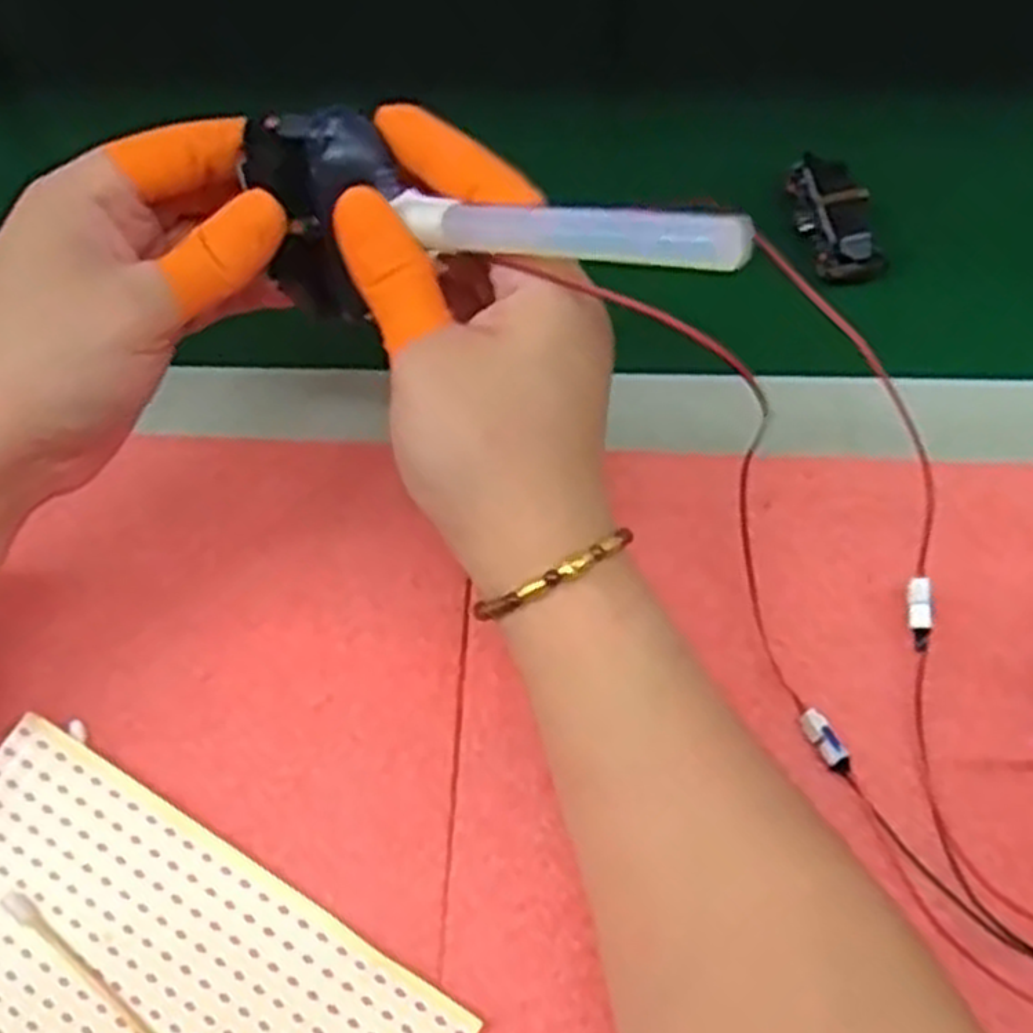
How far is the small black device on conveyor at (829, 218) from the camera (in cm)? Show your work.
Opposite edges: (810, 152), (841, 284)
Real size across the line of sight ~ 5.2 cm
Size in the image = sqrt((841 - 810)**2 + (284 - 152)**2) = 136 px
Focal length ~ 1070 px
Depth = focal length * real size / size in the image = 1070 * 5.2 / 136 = 40.9 cm
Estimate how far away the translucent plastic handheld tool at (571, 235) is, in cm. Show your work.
Opposite edges: (401, 219), (753, 247)
Real size across the line of sight ~ 8.7 cm
Size in the image = sqrt((753 - 401)**2 + (247 - 219)**2) = 353 px
Depth = focal length * real size / size in the image = 1070 * 8.7 / 353 = 26.4 cm
